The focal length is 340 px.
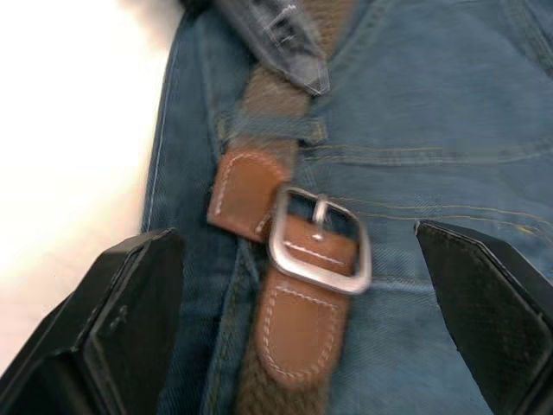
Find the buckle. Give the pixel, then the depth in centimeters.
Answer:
(319,242), 12.3 centimeters

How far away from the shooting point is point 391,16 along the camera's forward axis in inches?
8.67

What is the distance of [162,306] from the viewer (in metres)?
0.08

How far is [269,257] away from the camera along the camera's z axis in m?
0.12

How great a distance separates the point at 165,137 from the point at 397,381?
5.18 inches

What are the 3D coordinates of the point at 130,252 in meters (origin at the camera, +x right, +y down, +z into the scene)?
(-0.031, 0.010, 0.073)

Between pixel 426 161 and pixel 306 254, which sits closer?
pixel 306 254

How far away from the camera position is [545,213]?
178mm

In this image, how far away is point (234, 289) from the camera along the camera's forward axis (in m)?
0.12

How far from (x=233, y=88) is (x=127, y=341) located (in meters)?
0.12

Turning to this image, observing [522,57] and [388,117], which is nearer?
[388,117]

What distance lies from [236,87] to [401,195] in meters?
0.09

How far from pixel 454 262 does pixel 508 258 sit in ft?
0.04

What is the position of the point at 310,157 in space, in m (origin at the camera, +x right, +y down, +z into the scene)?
(0.016, -0.022, 0.156)

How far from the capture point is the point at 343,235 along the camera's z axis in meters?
0.13

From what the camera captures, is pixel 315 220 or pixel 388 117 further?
pixel 388 117

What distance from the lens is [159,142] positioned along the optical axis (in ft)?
0.46

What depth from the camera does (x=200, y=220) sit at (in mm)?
132
